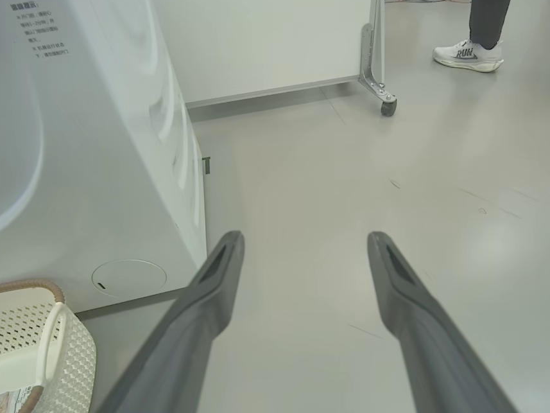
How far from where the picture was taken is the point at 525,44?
1.41 m

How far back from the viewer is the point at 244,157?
3.101 ft

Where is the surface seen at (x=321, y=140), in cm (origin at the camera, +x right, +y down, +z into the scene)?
(14.4, -20.1, 96.8)

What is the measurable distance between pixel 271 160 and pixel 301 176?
0.413 ft

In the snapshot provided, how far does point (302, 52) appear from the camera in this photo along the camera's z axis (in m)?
1.02

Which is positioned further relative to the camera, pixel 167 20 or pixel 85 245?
pixel 167 20

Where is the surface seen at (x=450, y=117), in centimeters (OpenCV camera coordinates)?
(55.4, -28.0, 97.5)

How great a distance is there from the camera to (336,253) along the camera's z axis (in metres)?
0.62

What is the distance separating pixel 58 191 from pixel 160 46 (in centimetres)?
42.8

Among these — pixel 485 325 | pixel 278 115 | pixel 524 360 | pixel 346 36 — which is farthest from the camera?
pixel 278 115

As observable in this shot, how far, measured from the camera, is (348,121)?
1035 millimetres

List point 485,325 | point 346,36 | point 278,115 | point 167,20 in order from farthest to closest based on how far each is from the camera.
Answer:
point 278,115, point 346,36, point 167,20, point 485,325

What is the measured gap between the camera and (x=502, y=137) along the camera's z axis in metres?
0.86

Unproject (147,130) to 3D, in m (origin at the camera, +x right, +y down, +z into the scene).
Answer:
(-0.168, -0.100, 0.434)

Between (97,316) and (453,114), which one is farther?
(453,114)

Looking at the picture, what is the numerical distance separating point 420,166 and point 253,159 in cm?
45.9

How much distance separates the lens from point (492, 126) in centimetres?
91.0

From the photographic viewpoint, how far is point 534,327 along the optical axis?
45.6 centimetres

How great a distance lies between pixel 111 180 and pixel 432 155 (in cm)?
77.6

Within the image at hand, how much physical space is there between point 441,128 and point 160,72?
0.79 metres

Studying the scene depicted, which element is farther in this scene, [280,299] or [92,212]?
[280,299]

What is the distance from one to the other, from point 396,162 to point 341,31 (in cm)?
47.1

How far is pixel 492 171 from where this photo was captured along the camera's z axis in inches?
29.70
